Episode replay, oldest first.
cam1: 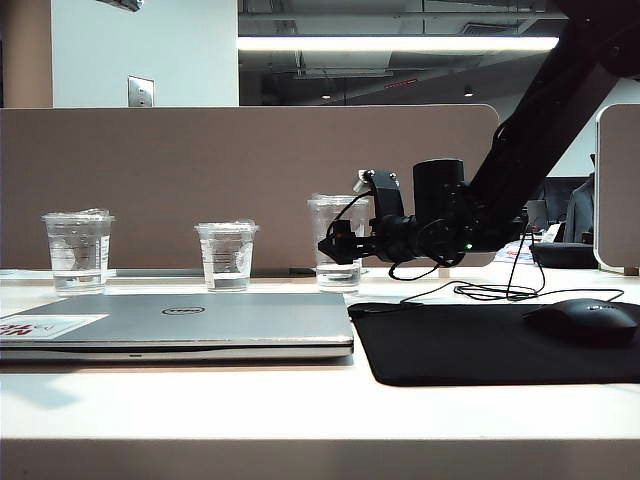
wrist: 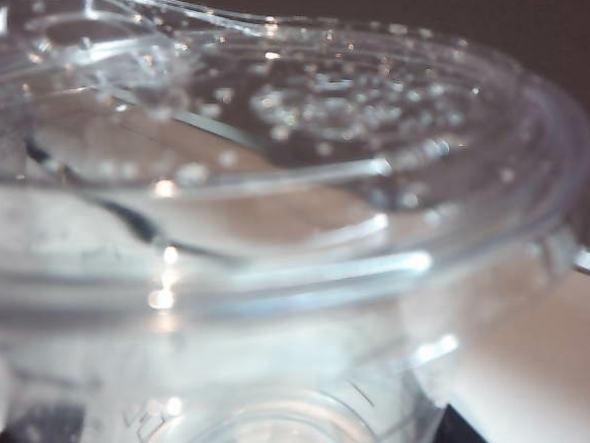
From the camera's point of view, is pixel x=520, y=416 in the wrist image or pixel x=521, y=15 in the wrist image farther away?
Pixel x=521, y=15 in the wrist image
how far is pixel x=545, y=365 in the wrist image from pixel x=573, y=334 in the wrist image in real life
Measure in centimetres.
2.9 centimeters
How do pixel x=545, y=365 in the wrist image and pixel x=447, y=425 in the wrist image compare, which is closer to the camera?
Pixel x=447, y=425 in the wrist image
